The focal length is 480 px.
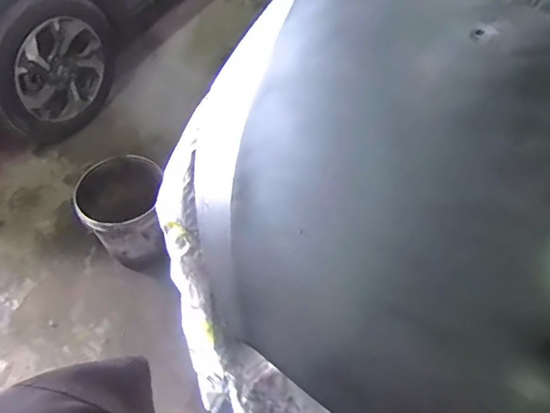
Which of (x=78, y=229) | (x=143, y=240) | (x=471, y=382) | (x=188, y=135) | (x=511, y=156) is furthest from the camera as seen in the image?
(x=78, y=229)

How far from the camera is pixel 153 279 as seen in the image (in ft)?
6.153

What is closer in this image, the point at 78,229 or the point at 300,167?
the point at 300,167

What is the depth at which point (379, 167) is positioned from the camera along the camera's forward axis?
90.1 cm

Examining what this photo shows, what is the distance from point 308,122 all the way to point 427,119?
8.82 inches

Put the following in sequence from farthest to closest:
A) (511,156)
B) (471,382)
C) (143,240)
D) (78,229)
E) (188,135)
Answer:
(78,229) > (143,240) > (188,135) > (471,382) > (511,156)

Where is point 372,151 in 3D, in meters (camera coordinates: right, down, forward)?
(0.185, -0.104, 0.904)

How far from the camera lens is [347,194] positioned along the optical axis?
0.896 m

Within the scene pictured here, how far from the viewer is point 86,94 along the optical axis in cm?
261.2

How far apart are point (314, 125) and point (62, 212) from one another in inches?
61.28

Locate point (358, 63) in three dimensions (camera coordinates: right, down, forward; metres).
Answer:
(0.166, -0.284, 0.947)

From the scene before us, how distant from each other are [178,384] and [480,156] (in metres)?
1.179

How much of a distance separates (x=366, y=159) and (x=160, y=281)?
121.3 centimetres

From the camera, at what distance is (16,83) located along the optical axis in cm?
229.2

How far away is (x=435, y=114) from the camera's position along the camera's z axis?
2.927 feet

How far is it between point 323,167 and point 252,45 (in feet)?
1.568

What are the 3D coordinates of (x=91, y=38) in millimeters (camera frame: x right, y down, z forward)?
(-1004, -921, 2607)

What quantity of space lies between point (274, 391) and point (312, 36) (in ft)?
2.390

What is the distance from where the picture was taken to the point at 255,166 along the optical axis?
89.3 cm

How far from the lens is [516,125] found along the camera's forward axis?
857 millimetres

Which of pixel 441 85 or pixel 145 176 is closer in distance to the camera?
pixel 441 85

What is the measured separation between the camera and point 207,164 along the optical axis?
3.491 feet
